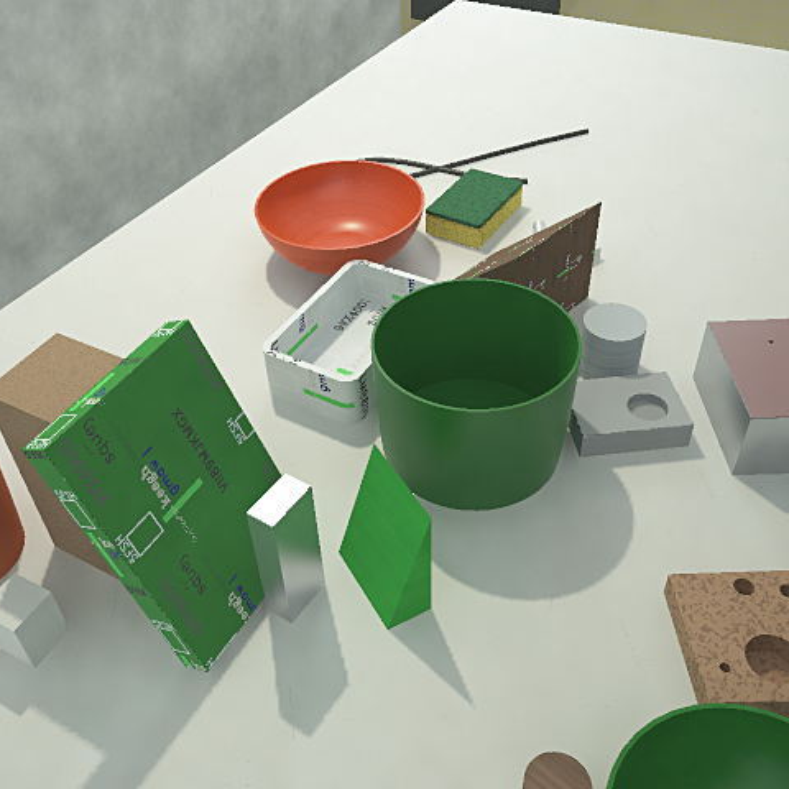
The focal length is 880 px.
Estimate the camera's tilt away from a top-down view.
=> 47°.
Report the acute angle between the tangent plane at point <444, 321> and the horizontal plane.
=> 88°.
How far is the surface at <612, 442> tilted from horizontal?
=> 90°.
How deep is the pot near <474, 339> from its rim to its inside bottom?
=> 4.2 inches.
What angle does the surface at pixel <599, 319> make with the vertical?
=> 90°.
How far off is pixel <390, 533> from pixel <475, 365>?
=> 9.4 inches.
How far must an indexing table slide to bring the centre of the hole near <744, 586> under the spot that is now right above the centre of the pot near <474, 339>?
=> 9.6 inches.
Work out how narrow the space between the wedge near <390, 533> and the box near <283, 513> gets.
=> 0.9 inches.
